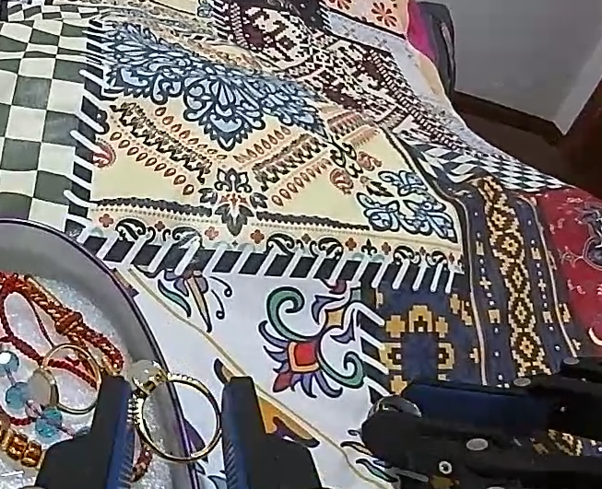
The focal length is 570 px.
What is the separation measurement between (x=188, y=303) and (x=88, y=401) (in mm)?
67

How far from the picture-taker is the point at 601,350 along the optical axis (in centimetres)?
27.9

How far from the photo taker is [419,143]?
0.343 m

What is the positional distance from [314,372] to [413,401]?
4.2 centimetres

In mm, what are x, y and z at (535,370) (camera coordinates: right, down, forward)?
(119, 60, 260)

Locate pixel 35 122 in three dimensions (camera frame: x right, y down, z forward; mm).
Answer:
(-101, -48, 199)

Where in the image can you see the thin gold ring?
(175, 421)

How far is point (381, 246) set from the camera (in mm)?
234

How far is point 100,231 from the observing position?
0.610 feet

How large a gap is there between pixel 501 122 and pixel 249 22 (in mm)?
1768

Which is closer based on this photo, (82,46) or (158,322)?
(158,322)

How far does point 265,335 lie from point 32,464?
4.06 inches

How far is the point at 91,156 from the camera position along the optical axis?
207mm

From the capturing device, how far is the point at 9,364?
0.410 ft

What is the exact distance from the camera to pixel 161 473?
135mm

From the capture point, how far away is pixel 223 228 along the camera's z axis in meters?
0.209

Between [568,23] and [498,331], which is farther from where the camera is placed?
[568,23]
